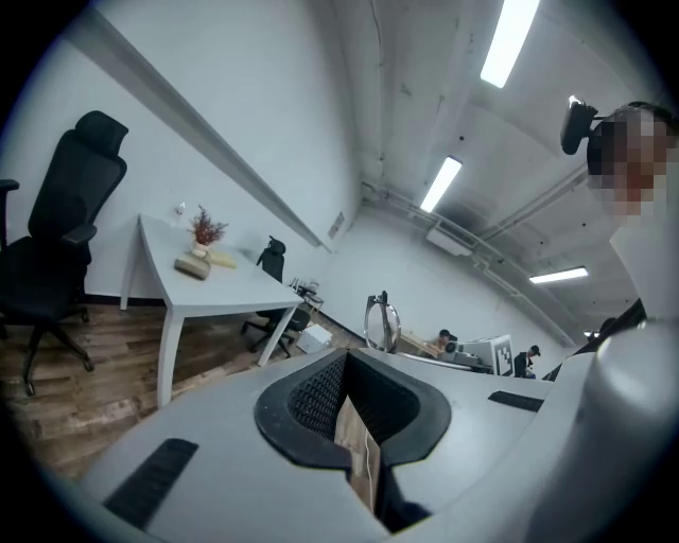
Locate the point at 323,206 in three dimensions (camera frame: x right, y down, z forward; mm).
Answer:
(-308, -1024, 2451)

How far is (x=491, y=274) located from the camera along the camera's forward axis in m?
2.707

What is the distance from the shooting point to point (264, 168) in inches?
48.21

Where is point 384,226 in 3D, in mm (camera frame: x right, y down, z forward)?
(1041, -1080, 3804)

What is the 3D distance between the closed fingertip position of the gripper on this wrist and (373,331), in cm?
6.7

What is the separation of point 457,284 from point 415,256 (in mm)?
1224

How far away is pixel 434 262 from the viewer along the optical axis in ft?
11.339

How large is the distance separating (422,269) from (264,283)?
11.149ft

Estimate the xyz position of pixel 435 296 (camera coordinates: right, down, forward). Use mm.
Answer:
(2121, 600, 3329)

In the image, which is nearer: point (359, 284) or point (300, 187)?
point (300, 187)

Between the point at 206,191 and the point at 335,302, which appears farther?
the point at 335,302

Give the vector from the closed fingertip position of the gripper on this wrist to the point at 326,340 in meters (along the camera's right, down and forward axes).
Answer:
(-0.220, 0.886, 1.900)

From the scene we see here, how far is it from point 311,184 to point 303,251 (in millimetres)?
1351

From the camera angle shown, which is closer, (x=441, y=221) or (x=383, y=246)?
(x=441, y=221)

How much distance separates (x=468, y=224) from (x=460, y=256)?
847 mm

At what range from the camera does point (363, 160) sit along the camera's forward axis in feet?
8.591

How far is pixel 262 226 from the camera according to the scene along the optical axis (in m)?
1.780

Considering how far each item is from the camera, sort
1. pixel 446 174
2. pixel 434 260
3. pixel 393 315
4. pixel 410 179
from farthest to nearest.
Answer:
pixel 434 260, pixel 410 179, pixel 446 174, pixel 393 315

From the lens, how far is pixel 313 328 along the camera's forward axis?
6.998 ft

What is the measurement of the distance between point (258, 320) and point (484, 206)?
4029 millimetres

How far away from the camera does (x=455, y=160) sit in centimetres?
135.3

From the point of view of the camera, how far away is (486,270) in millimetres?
2792

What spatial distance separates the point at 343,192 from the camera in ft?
9.122

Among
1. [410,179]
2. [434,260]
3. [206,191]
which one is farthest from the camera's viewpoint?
[434,260]

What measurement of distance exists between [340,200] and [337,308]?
2.335m

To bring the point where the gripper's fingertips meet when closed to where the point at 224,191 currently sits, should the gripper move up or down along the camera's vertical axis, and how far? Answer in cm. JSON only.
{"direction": "up", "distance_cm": 74.6}

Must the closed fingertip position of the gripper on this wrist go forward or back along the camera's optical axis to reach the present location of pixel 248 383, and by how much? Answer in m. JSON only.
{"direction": "back", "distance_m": 0.054}
